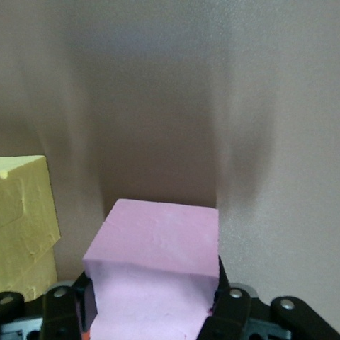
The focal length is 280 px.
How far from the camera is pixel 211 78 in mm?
153

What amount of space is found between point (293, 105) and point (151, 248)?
0.357ft

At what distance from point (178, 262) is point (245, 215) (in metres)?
0.071

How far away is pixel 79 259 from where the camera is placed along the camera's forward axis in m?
0.195

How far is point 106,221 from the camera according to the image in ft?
0.480

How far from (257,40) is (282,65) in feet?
0.064

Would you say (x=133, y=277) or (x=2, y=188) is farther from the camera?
(x=2, y=188)

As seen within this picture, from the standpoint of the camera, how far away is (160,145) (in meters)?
0.166

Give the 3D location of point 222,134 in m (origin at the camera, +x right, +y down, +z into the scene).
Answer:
(0.031, -0.020, 0.161)

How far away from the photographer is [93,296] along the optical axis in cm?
12.8

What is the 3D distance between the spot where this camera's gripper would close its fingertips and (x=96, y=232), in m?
0.054

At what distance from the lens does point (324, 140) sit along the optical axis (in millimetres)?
155

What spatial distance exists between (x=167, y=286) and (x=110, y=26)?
0.137 m

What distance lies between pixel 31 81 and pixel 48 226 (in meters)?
0.091

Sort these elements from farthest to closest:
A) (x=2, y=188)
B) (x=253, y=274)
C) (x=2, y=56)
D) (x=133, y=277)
(x=253, y=274) → (x=2, y=56) → (x=2, y=188) → (x=133, y=277)

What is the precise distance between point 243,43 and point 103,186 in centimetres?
11.8

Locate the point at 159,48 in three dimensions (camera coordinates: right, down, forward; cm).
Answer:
(-0.6, -6.7, 15.2)

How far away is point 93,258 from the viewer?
0.389ft

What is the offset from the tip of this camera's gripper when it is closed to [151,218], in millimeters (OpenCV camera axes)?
(-3, -37, -13)

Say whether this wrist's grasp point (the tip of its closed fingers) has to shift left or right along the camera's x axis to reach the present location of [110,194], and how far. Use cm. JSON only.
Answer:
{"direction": "left", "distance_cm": 3.1}

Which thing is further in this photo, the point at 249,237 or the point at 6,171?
the point at 249,237

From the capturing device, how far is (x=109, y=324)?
0.130 meters

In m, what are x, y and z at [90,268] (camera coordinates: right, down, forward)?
(-0.035, 0.043, 0.120)

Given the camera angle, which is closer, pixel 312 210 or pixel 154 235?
pixel 154 235

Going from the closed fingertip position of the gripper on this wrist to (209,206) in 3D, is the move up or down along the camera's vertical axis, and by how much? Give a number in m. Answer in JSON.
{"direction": "up", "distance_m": 0.041}

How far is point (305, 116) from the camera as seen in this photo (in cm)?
15.3

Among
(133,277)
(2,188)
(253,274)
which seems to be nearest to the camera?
(133,277)
